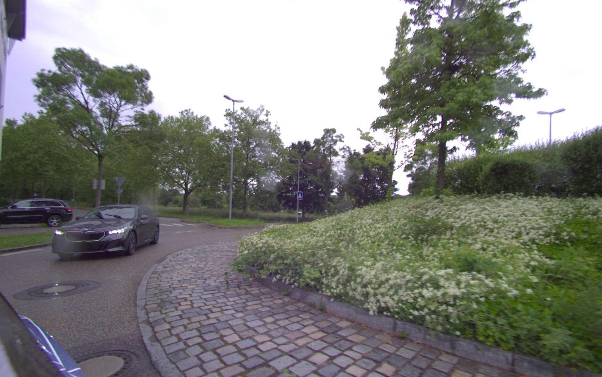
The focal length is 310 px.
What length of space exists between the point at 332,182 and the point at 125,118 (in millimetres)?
17541

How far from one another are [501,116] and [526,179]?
5.78ft

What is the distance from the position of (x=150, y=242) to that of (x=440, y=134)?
36.1 ft

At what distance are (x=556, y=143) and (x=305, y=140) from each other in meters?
30.9

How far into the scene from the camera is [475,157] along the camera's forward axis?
1167 centimetres

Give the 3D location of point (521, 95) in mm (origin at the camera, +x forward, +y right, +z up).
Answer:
(6645, 4779, 1882)

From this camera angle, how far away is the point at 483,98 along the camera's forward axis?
5956 millimetres

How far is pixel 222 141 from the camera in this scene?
3308 cm

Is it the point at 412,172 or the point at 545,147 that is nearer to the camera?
the point at 545,147

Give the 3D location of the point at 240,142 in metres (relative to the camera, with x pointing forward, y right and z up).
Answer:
(35.11, -6.26, 4.94)

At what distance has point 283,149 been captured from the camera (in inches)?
1588

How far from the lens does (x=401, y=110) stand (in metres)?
7.18

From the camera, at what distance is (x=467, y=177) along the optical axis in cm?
1146

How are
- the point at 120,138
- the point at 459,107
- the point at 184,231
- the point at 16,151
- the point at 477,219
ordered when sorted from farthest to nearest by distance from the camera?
the point at 16,151 > the point at 184,231 > the point at 120,138 > the point at 459,107 > the point at 477,219

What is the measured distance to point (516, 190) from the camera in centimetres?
779

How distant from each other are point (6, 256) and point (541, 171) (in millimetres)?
13953

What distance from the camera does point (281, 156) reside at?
126 feet

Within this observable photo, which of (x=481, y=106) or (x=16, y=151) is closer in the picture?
(x=481, y=106)

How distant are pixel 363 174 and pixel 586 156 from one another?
2521cm

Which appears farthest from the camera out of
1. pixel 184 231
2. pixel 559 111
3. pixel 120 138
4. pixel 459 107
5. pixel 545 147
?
pixel 559 111

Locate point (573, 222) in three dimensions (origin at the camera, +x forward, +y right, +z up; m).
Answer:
(4.74, 4.20, -0.51)

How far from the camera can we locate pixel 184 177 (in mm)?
43855

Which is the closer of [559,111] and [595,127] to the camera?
[595,127]
